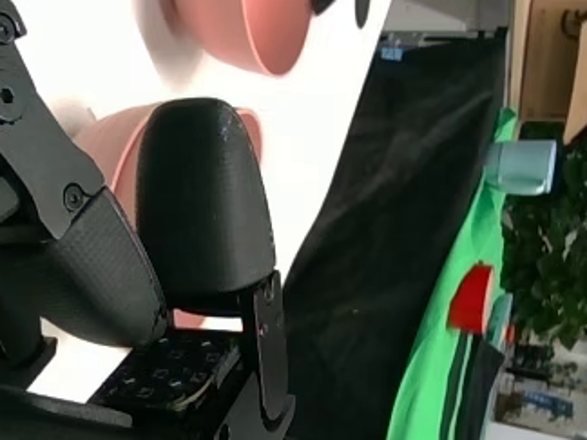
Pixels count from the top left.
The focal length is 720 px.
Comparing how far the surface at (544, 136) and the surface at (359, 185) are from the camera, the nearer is the surface at (359, 185).
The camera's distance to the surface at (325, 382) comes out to 97 cm.
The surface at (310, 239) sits 100 cm from the camera.
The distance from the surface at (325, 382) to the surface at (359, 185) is 27 cm.
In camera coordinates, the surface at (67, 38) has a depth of 33 cm.
